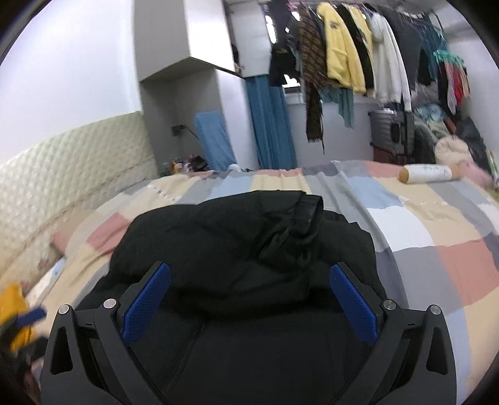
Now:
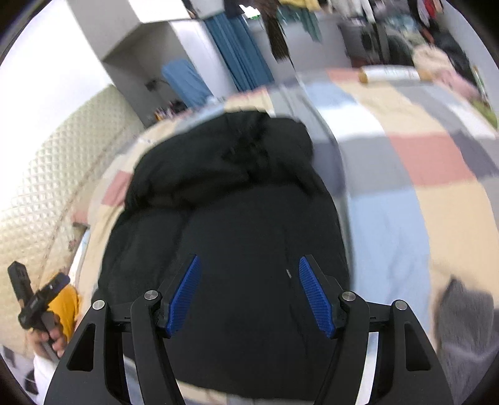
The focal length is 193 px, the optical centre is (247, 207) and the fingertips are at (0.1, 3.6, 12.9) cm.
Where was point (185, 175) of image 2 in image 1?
[198, 284]
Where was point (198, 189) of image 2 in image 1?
[221, 304]
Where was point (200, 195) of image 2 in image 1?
[220, 310]
